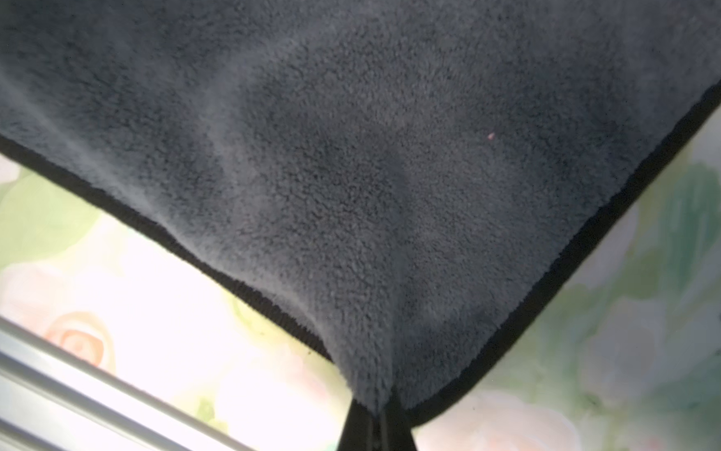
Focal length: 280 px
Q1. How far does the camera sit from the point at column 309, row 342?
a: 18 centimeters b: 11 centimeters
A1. b

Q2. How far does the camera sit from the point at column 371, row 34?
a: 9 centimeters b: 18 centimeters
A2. a

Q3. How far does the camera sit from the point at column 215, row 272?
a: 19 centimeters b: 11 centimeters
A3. b

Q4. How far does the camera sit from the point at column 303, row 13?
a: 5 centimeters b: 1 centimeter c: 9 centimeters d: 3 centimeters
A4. c

